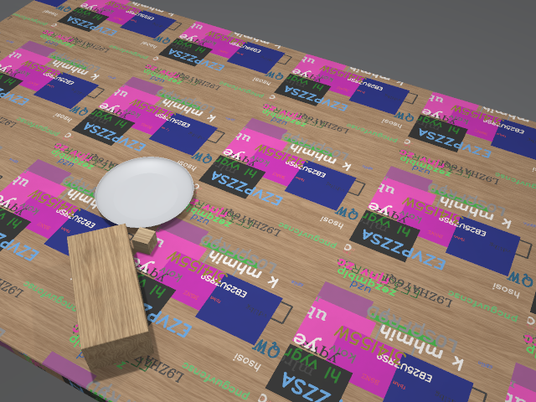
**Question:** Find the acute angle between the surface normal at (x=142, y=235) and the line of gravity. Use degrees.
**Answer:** 0°.

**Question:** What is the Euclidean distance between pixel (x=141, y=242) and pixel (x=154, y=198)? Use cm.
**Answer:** 14.2 cm.

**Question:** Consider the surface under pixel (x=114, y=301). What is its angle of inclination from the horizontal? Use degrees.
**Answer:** 0°.

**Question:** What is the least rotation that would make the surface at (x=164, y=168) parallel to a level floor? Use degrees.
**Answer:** 19°.

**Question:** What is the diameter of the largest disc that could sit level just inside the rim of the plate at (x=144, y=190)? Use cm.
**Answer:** 19.9 cm.

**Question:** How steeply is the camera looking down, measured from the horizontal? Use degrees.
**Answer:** 47°.

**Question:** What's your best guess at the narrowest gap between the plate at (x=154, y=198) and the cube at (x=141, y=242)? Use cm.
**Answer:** 1.1 cm.

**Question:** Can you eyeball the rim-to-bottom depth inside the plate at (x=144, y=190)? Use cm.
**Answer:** 1.6 cm.

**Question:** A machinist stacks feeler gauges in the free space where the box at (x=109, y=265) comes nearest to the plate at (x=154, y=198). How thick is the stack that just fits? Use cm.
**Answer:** 3.3 cm.

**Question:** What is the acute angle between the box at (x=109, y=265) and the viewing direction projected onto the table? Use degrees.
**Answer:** 18°.

